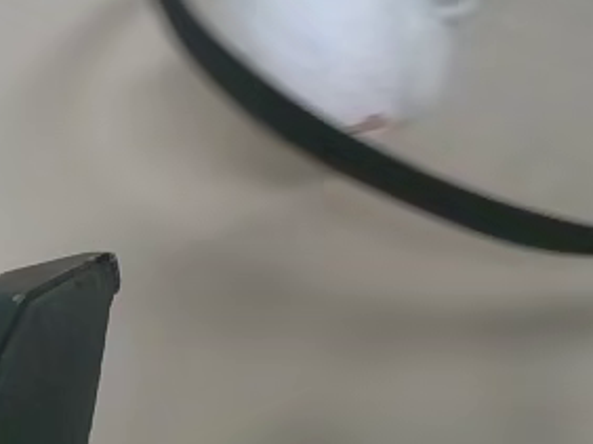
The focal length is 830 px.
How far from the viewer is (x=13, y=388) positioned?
70 millimetres

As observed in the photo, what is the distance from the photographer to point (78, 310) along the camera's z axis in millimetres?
89

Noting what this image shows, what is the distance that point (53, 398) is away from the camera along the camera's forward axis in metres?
0.079

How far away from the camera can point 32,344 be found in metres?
0.075
